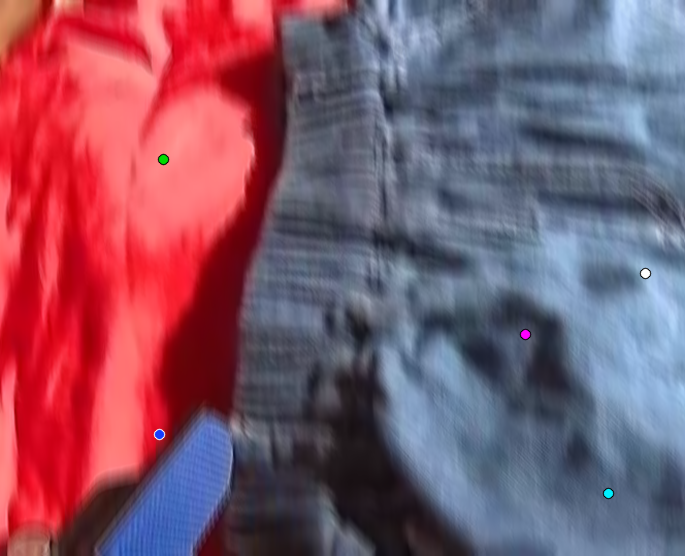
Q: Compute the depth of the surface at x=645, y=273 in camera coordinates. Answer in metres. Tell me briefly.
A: 0.166 meters, roughly.
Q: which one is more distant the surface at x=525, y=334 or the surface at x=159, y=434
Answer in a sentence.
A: My answer is the surface at x=159, y=434.
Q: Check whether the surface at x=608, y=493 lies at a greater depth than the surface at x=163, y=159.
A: no
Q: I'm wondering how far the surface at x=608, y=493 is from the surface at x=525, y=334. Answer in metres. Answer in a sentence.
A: The distance is about 0.043 meters.
